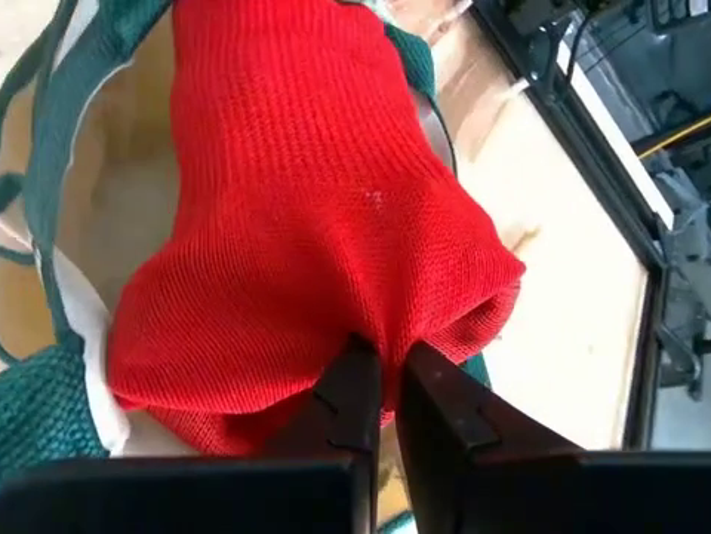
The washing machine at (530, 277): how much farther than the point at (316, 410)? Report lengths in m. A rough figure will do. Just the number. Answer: not visible
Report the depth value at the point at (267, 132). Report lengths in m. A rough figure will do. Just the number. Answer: 0.11
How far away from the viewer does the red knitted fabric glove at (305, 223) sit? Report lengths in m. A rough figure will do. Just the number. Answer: 0.11
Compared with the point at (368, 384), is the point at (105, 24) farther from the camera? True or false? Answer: true
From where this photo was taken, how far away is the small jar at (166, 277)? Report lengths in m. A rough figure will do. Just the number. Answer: no small jar in view
